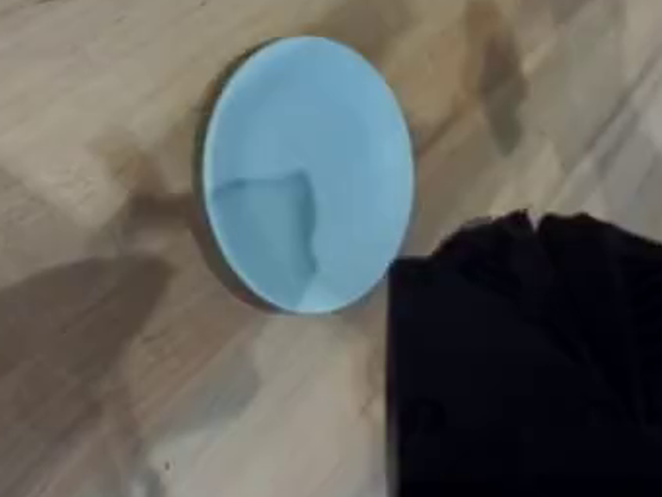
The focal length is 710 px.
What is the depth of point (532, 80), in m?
0.433
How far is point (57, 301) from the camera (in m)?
0.224
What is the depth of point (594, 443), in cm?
10.8
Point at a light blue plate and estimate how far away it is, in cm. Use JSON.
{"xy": [306, 180], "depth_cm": 29.5}
